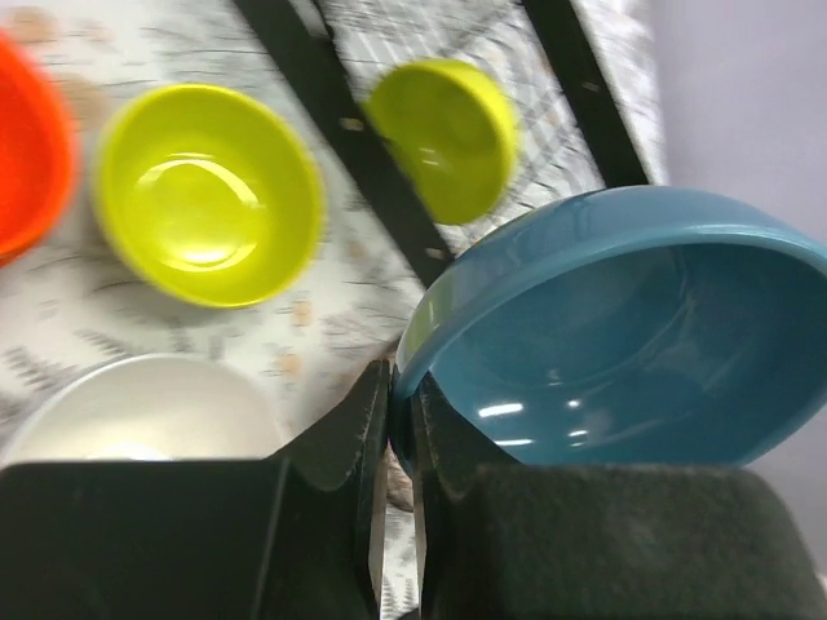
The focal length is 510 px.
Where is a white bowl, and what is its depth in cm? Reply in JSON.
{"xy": [147, 407], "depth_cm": 22.8}
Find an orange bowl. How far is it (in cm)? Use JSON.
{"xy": [35, 128], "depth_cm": 20.5}
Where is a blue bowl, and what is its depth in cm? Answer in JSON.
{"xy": [629, 323], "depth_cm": 16.3}
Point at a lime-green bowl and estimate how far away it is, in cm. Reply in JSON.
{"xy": [211, 203], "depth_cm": 29.1}
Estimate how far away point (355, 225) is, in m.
0.364
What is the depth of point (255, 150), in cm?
28.9
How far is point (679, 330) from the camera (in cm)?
15.9
